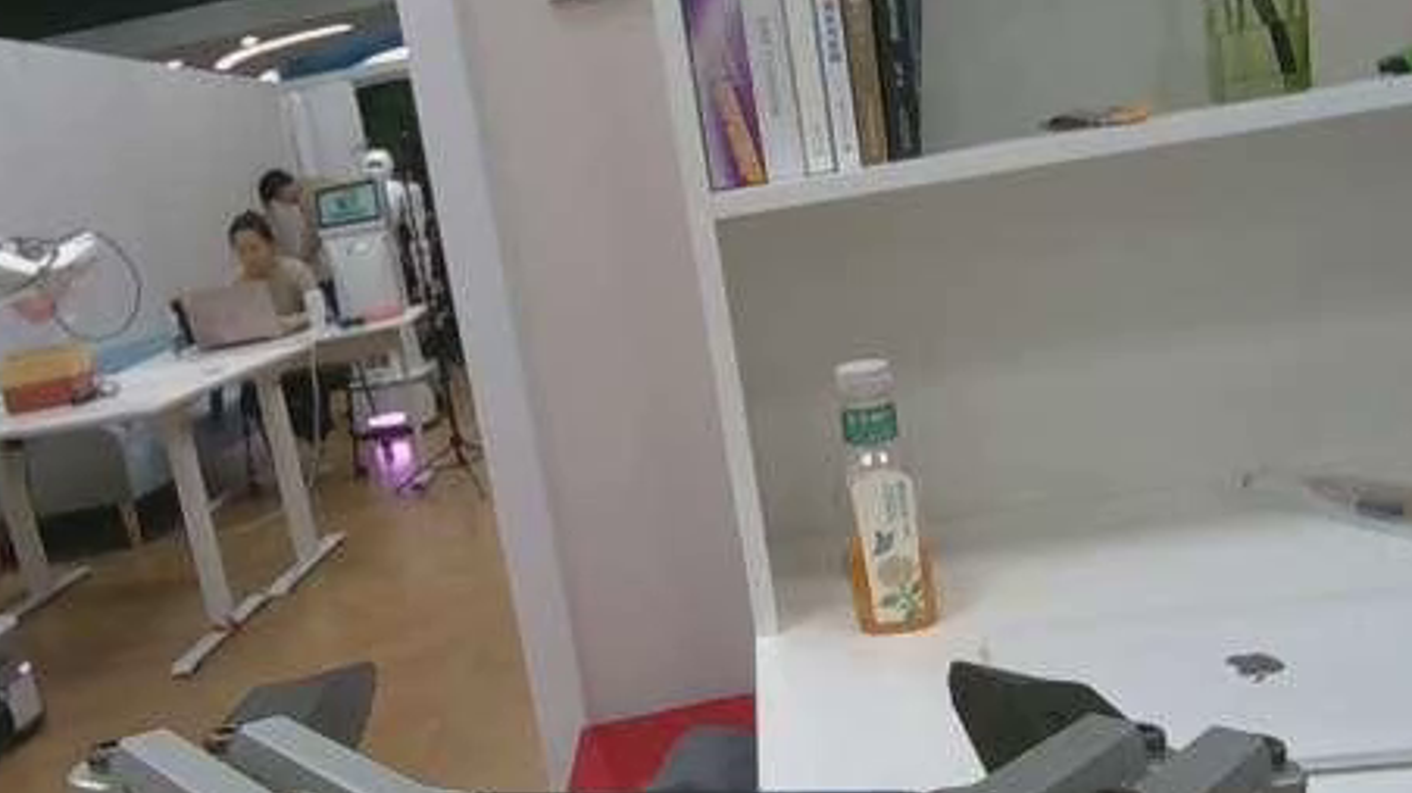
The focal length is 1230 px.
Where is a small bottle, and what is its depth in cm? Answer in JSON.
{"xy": [885, 557], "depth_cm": 90.6}
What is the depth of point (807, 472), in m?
1.169
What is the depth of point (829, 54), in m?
0.914
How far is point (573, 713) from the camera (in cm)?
123.7
